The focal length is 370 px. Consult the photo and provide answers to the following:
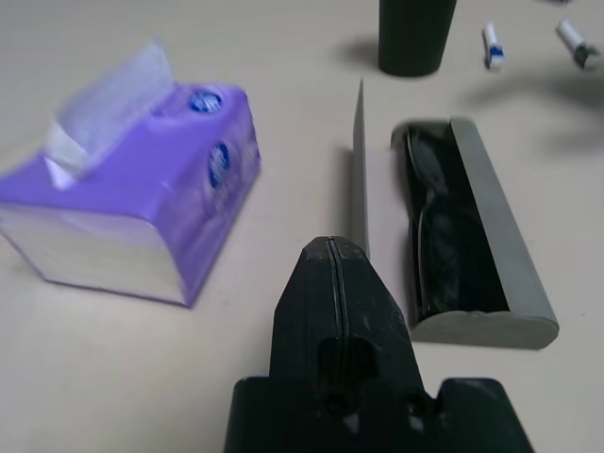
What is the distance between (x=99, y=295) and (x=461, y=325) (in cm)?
17.9

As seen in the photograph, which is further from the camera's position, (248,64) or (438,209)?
(248,64)

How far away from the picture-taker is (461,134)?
0.23m

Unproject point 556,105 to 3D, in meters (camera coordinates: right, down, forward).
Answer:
(0.205, -0.097, 0.298)

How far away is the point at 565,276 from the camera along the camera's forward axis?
7.19 inches

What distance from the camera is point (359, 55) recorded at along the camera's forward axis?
397 millimetres

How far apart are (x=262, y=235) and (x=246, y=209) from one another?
0.03 metres

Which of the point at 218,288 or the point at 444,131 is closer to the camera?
the point at 218,288

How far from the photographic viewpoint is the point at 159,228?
151 millimetres

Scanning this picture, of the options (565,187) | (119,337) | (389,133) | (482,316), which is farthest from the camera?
(389,133)

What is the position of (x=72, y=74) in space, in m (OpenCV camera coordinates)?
(-0.260, -0.171, 0.415)

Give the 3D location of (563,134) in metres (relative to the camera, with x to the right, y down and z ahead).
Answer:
(0.191, -0.067, 0.269)

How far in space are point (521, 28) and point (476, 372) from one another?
42.7 cm

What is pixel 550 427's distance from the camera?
0.14 meters

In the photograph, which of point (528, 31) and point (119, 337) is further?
point (528, 31)

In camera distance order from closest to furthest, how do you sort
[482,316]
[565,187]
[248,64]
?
[482,316]
[565,187]
[248,64]

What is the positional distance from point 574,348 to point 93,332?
0.22m

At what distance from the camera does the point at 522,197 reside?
22.5cm

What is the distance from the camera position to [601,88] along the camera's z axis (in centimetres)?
31.1

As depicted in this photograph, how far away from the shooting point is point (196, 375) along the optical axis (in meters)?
0.16

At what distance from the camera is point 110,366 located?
6.58 inches

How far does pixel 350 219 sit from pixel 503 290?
3.71 inches

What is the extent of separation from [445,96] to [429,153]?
127mm
